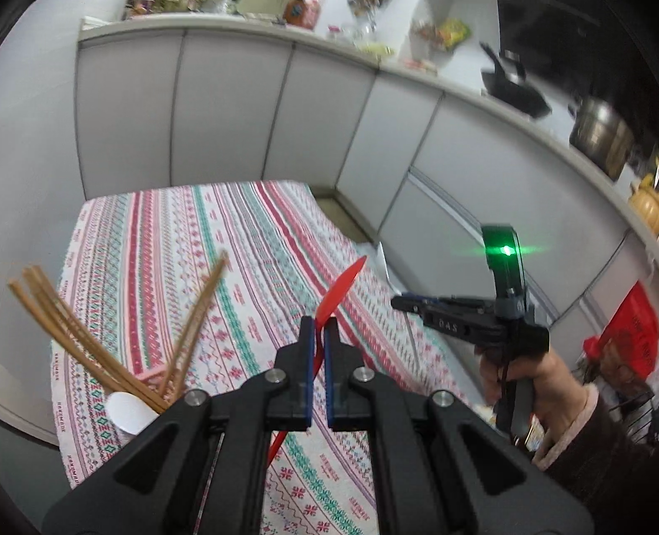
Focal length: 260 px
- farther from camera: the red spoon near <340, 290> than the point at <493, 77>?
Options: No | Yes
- No
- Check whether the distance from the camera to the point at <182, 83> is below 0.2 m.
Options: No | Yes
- No
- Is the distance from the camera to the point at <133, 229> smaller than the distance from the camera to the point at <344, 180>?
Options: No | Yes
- Yes
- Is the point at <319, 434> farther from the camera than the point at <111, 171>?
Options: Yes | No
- No
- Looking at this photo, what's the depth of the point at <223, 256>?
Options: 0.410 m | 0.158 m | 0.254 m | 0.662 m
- 0.410 m
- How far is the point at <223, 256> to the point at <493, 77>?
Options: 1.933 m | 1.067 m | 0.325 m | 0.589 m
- 1.067 m
